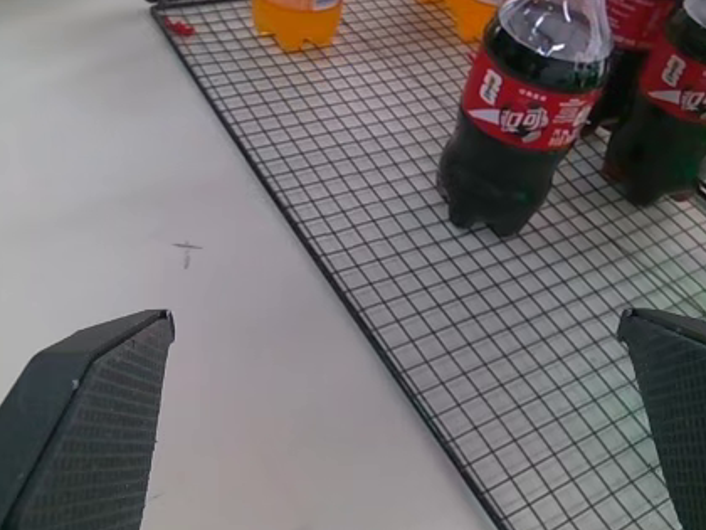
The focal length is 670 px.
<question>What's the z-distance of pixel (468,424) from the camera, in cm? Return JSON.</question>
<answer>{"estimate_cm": 28.5}</answer>
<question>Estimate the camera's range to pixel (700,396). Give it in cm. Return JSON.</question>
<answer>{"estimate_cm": 8.1}</answer>
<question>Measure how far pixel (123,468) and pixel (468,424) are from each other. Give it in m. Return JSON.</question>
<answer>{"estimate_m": 0.224}</answer>
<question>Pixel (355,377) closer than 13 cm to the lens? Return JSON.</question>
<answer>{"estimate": false}</answer>
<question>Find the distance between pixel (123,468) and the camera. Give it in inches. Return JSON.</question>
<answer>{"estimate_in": 3.1}</answer>
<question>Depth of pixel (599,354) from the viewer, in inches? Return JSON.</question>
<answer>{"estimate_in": 12.7}</answer>
